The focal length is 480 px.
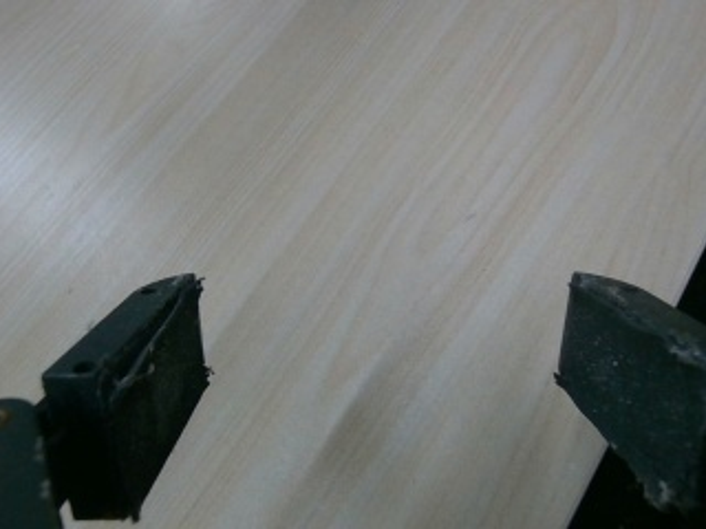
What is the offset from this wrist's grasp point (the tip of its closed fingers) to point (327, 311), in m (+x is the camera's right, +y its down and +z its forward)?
(-0.015, 0.007, 0.034)

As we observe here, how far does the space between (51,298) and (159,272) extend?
5.1 cm

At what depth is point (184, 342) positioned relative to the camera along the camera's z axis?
0.09 meters

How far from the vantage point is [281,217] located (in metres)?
0.17

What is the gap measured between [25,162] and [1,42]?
0.14m

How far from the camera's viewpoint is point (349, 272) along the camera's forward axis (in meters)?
0.15

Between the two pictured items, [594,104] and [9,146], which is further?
[9,146]

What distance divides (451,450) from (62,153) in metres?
0.23

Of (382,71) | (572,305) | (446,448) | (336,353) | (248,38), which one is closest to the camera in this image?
(572,305)

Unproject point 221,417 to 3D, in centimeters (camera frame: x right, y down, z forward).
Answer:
(-3.9, 4.6, 14.2)

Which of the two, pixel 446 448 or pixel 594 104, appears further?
pixel 594 104

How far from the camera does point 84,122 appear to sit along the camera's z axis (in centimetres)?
23.9

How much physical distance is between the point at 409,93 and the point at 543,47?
4.9 cm

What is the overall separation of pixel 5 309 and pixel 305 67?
161 mm

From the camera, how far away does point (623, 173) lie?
0.14 m

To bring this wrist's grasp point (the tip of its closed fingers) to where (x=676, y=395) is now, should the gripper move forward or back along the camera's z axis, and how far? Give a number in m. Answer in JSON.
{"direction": "back", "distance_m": 0.046}

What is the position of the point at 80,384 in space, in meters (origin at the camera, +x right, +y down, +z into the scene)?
(-0.037, 0.016, 0.063)

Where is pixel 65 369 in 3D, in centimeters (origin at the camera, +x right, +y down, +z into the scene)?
(-4.0, 1.5, 6.6)

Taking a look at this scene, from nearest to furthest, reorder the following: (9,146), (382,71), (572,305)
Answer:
(572,305) < (382,71) < (9,146)

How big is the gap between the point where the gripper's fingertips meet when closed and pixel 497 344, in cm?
3.7

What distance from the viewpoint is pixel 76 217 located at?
0.679 ft

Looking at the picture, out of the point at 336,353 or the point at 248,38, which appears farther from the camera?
the point at 248,38

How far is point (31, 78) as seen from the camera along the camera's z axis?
27.9cm

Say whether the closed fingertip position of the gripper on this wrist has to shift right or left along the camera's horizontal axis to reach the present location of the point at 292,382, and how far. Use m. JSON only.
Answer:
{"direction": "left", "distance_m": 0.025}

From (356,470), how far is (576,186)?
10.2cm

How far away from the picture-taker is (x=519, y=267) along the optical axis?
136mm

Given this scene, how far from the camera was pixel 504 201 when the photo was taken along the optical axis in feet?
0.48
